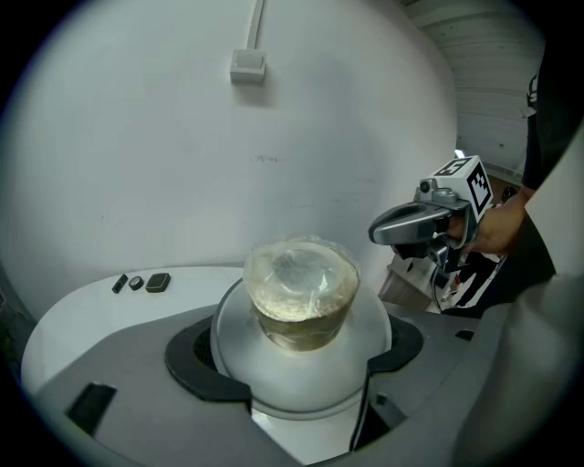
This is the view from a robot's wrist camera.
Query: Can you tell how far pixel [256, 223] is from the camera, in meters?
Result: Around 0.442 m.
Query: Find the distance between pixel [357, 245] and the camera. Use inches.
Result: 27.1 in, roughly.
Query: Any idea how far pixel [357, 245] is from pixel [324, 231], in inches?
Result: My estimate is 10.0 in.
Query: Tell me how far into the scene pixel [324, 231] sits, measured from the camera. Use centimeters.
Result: Around 56.3 cm.
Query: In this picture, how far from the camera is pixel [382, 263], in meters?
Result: 0.904 m or so.
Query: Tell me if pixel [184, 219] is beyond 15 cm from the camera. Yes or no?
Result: yes
